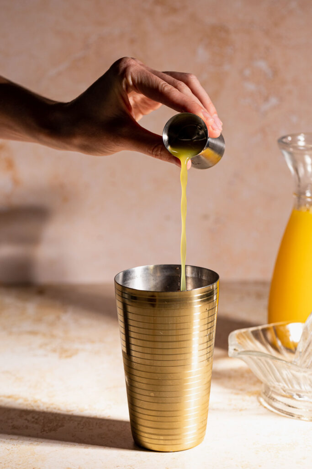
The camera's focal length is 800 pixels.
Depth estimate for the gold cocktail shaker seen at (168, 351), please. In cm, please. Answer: Looks like 66.2 cm.
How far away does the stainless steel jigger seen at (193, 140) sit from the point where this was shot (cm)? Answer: About 70.4 cm.
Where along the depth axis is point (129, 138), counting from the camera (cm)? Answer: Close to 79.0 cm.
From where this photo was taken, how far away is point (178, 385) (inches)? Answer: It's roughly 26.4 in from the lens.
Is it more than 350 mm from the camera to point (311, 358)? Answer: Yes.
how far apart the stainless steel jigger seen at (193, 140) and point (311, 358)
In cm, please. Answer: I get 24.8 cm.
